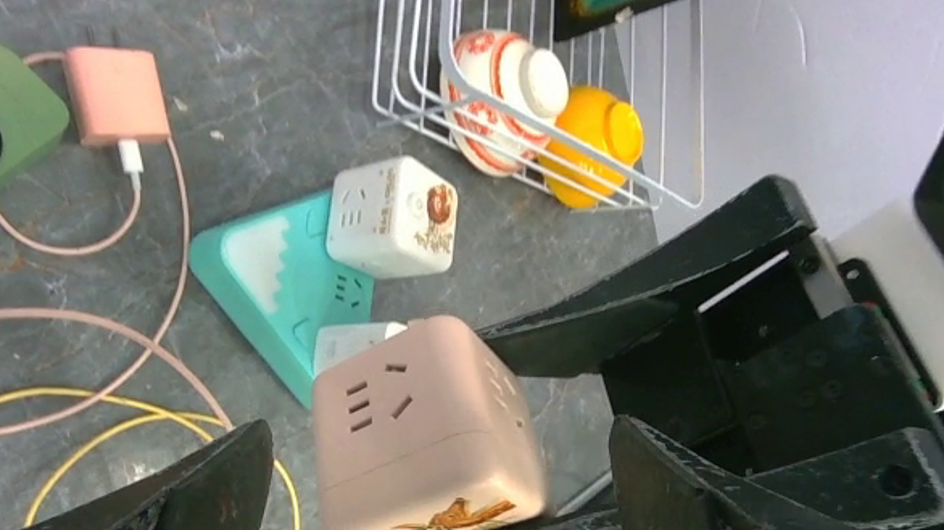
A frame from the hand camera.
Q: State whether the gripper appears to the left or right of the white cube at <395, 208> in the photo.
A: right
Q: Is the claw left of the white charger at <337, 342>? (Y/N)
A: N
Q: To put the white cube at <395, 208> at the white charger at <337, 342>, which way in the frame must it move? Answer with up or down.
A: down
